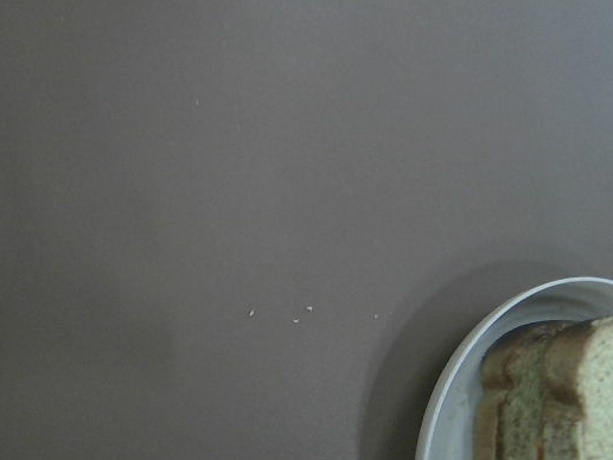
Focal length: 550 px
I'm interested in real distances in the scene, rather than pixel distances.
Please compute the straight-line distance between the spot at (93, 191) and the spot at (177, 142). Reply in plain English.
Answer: It's about 1.6 inches.
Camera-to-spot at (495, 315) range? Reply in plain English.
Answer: That's 10.3 inches.
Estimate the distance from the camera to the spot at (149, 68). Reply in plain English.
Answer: 9.3 inches or so.
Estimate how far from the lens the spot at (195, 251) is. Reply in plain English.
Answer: Close to 9.4 inches.
